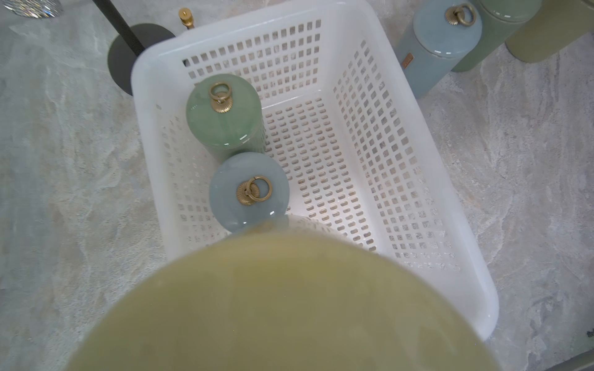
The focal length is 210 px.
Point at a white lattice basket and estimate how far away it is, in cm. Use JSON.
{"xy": [349, 142], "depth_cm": 30.4}
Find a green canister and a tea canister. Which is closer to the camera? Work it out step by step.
Green canister: pixel (223, 107), depth ≈ 21.4 cm
Tea canister: pixel (444, 30), depth ≈ 24.1 cm
Depths: 21.4 < 24.1
Closer to the camera: green canister
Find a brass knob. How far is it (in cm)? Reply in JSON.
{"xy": [184, 13], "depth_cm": 29.2}
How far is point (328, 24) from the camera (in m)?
0.250
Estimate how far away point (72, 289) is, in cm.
27.0
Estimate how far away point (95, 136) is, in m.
0.303
